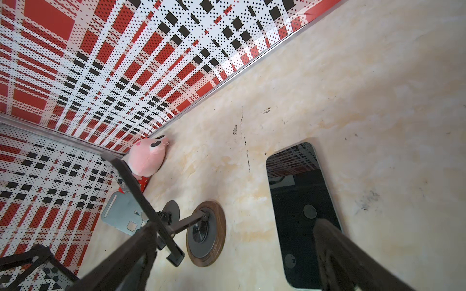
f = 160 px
**Question:** Hey, if someone wanted to slide the phone so it lines up with the gripper, would they push it right or left in the photo?
**Answer:** left

**Question:** Hey, is the pink plush toy off to the left of your fingertips? Yes or no?
**Answer:** yes

**Question:** If the robot picked up the phone and carried it over to the pink plush toy, would it move up or down in the image?
**Answer:** up

**Question:** To get the pink plush toy over to the phone, would it have to move closer to the camera or farther from the camera?
**Answer:** closer

